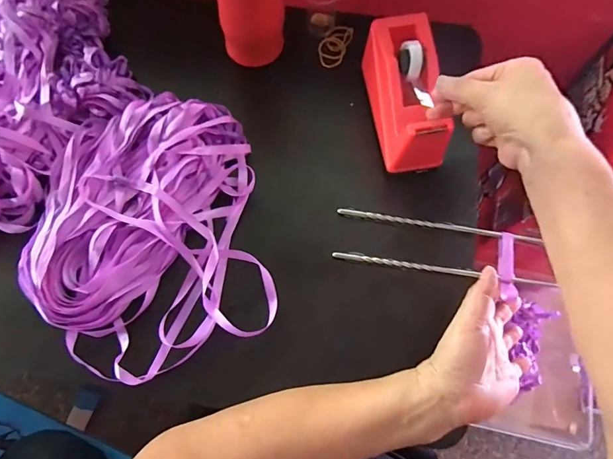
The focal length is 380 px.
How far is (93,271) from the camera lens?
1.228ft

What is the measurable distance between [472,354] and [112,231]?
35.7 centimetres

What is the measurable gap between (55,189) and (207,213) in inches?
6.82

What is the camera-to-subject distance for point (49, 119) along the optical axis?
42.8 cm

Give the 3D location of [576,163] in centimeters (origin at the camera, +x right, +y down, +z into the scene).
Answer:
(18.7, -4.4, 29.1)

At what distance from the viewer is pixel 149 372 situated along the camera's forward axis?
34.0 centimetres

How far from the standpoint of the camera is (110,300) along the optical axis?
368 mm

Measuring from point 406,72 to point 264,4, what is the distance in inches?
6.59

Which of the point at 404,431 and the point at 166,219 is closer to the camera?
the point at 404,431

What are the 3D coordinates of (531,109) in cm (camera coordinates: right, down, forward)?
(16.6, -8.7, 31.2)

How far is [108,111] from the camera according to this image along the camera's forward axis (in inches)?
17.31

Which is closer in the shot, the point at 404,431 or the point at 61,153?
the point at 404,431

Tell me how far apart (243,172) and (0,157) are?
25.7 cm

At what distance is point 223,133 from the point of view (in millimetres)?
442

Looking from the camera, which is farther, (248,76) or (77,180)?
(248,76)

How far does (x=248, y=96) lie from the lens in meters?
0.55

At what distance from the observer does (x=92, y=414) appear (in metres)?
0.99

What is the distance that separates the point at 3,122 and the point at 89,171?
0.368ft

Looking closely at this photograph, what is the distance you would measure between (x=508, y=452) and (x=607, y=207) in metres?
1.05

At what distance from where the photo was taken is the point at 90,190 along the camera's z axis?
39.9cm

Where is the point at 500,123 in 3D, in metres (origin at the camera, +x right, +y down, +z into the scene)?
(0.151, -0.082, 0.328)

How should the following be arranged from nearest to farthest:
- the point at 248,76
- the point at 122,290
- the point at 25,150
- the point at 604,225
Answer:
the point at 604,225 < the point at 122,290 < the point at 25,150 < the point at 248,76

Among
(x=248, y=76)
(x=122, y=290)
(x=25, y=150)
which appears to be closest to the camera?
(x=122, y=290)
